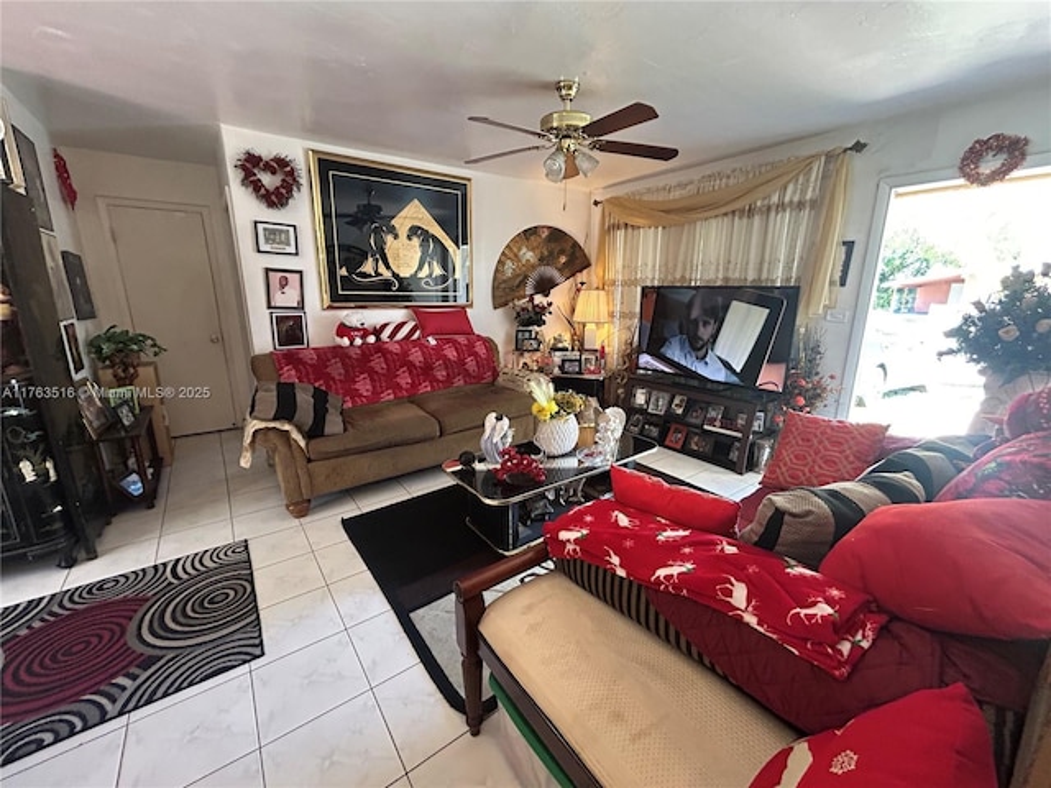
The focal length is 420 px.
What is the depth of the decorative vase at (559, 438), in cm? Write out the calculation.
Opposite edges: (534, 436), (579, 436)
True size ≈ 25.0 cm
Apparent size = 579 - 534 = 45 px
Depth = focal length * true size / apparent size = 420 * 25.0 / 45 = 233.3 cm
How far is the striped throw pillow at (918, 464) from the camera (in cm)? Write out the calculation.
Opposite edges: (862, 478), (973, 450)
True size ≈ 39.0 cm
Apparent size = sqrt((973 - 862)^2 + (478 - 450)^2) = 114 px
Depth = focal length * true size / apparent size = 420 * 39.0 / 114 = 143.7 cm
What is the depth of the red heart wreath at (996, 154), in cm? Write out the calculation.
Opposite edges: (958, 171), (1029, 145)
True size ≈ 41.3 cm
Apparent size = sqrt((1029 - 958)^2 + (171 - 145)^2) = 76 px
Depth = focal length * true size / apparent size = 420 * 41.3 / 76 = 228.2 cm
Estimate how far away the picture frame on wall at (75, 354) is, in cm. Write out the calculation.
Opposite edges: (66, 320), (81, 379)
True size ≈ 36.8 cm
Apparent size = sqrt((81 - 66)^2 + (379 - 320)^2) = 61 px
Depth = focal length * true size / apparent size = 420 * 36.8 / 61 = 253.4 cm
